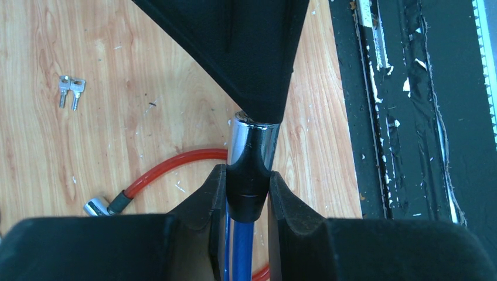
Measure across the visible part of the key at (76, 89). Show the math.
Physical size: about 4.1 cm
Edges: (72, 109), (79, 78)
Size in the image = sqrt((79 - 72)^2 + (109 - 78)^2) = 32 px
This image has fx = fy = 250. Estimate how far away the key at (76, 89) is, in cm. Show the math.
Depth = focal length * physical size / size in the image = 250 * 4.1 / 32 = 32.0 cm
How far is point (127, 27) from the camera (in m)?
0.322
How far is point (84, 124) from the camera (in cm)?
32.6
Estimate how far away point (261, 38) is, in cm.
8.6
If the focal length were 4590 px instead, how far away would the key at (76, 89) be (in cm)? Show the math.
Depth = focal length * physical size / size in the image = 4590 * 4.1 / 32 = 588.1 cm
